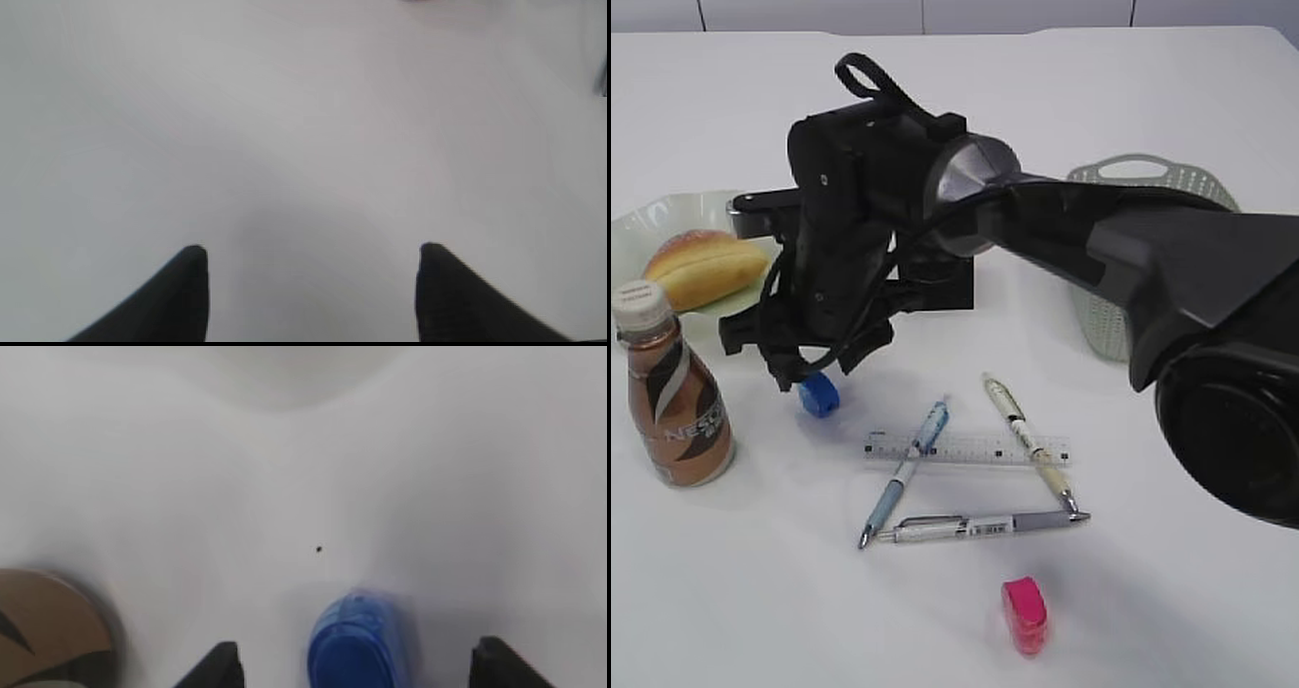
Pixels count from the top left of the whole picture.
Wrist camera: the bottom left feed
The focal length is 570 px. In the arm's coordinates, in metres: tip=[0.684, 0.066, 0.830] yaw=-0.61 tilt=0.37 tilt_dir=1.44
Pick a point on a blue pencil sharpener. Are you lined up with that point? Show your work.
Blue pencil sharpener: at (364, 679)
Spot straight below the gripper: (353, 654)
Gap right in the picture: about 0.003 m
Gap up in the picture: about -0.005 m
Picture right, in the arm's axes = (cos(yaw), sin(yaw)) = (cos(-0.61), sin(-0.61)) = (0.820, -0.573)
Picture up, in the arm's axes = (-sin(yaw), cos(yaw)) = (0.573, 0.820)
Move = gap right * picture right + gap up * picture up = 0.003 * (0.820, -0.573) + (-0.005) * (0.573, 0.820) = (0.000, -0.006) m
New position = tip + move = (0.684, 0.066) + (0.000, -0.006) = (0.684, 0.060) m
Length of the move = sqrt(0.000^2 + (-0.006)^2) = 0.006 m
Lined up (within 0.02 m)? 0.006 < 0.02, so yes
